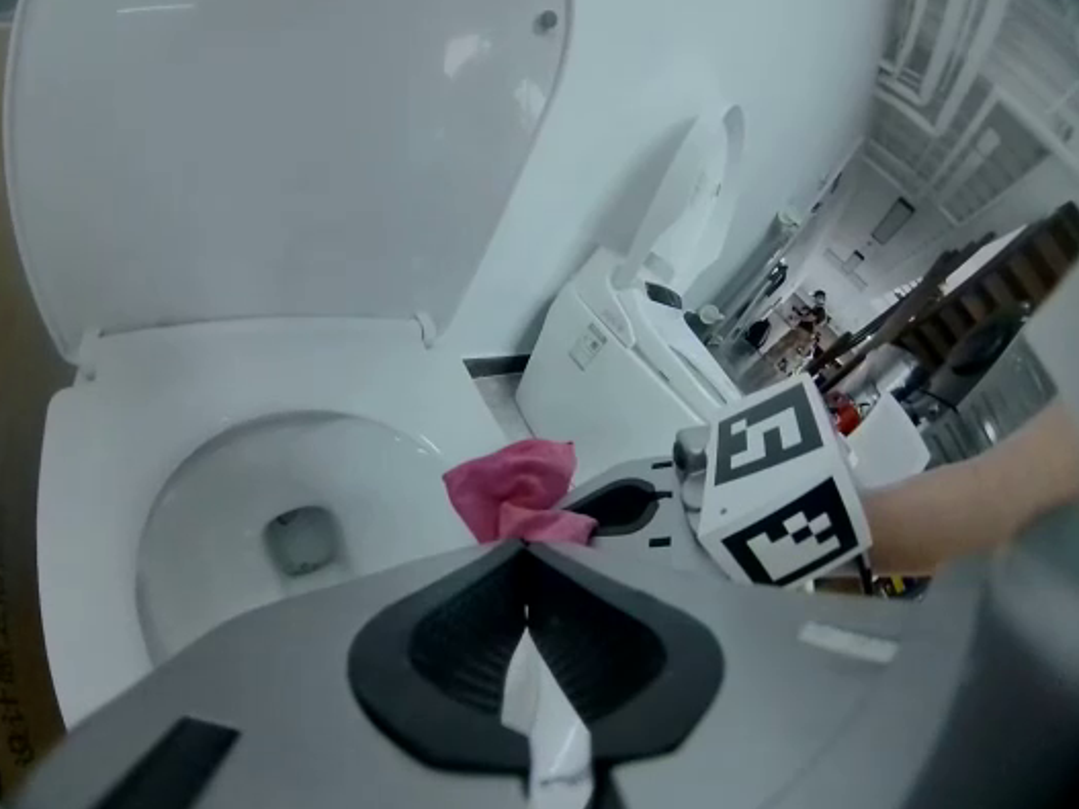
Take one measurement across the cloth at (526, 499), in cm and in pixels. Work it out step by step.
True size: about 9.2 cm
Opposite edges: (460, 518), (570, 487)
Size in the image = sqrt((570 - 460)^2 + (518 - 487)^2) = 114 px
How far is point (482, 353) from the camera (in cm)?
90.3
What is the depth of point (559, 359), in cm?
83.8
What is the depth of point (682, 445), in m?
0.170
